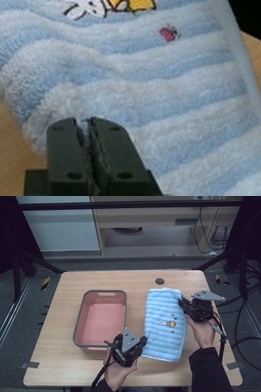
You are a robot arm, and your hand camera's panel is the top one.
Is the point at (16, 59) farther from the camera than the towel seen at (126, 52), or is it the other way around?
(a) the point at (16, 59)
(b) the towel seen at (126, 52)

b

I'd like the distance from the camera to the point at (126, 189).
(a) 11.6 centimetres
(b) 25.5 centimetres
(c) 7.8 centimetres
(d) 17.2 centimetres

c

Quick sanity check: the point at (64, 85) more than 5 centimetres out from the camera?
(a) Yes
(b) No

a

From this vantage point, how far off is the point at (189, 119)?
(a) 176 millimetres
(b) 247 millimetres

a

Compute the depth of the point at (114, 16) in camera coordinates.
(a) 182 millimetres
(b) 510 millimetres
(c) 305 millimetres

a

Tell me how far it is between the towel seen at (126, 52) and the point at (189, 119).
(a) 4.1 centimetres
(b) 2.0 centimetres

a

